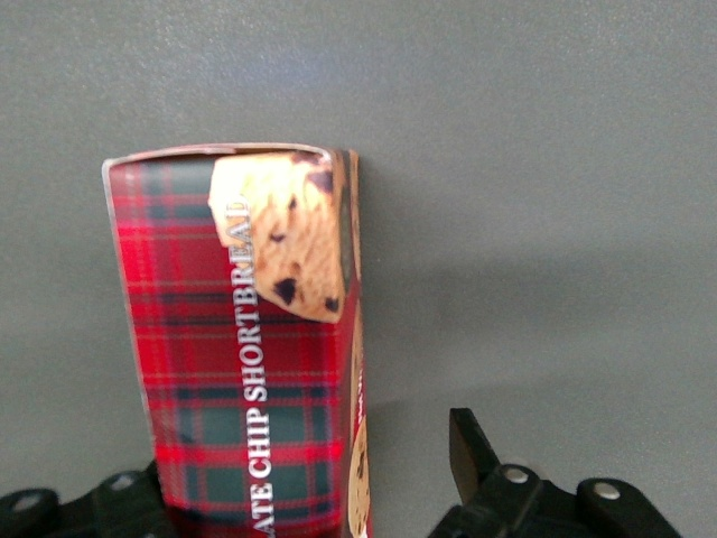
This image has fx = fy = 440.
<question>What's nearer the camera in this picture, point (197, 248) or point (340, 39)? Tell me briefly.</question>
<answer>Closer: point (197, 248)</answer>
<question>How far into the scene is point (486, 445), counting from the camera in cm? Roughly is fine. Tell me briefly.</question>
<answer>Its depth is about 12 centimeters.</answer>
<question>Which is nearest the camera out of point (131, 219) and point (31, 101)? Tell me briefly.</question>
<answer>The nearer one is point (131, 219).</answer>
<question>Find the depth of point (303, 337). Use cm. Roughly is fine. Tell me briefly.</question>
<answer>Maybe 8 centimeters.</answer>
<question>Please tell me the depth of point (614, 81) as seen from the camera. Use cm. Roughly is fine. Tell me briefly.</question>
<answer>It's roughly 15 centimeters from the lens.</answer>
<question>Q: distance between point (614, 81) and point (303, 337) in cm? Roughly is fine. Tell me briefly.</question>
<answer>Around 15 centimeters.</answer>
